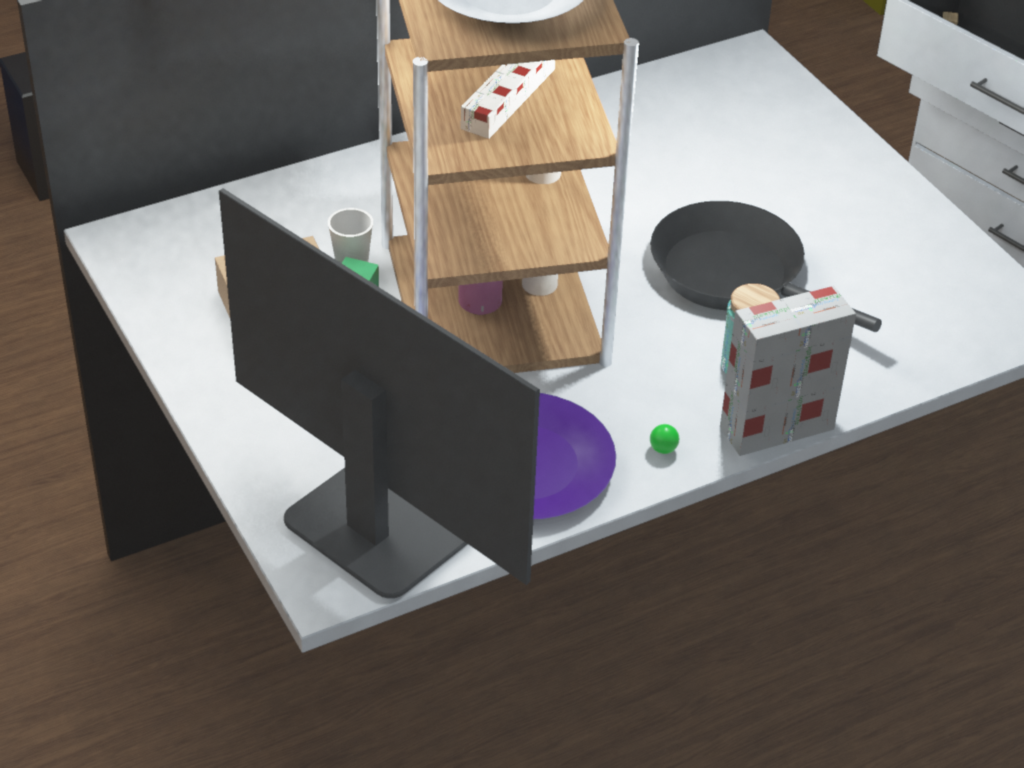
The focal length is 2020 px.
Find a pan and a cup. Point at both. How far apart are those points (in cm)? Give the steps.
Pan: pixel (730, 253), depth ≈ 319.1 cm
Cup: pixel (351, 234), depth ≈ 313.4 cm
Difference in the image plane ≈ 59.4 cm
Depth difference = 319.1 - 313.4 = 5.7 cm
Total distance = sqrt(difference in the image plane^2 + depth difference^2) = sqrt(59.4^2 + 5.7^2) = 59.7 cm
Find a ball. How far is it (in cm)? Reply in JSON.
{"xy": [664, 438], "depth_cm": 283.6}
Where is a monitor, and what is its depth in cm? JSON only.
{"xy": [382, 411], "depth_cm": 255.7}
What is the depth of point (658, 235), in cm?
316.8
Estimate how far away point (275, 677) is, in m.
3.54
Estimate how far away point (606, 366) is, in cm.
299.5
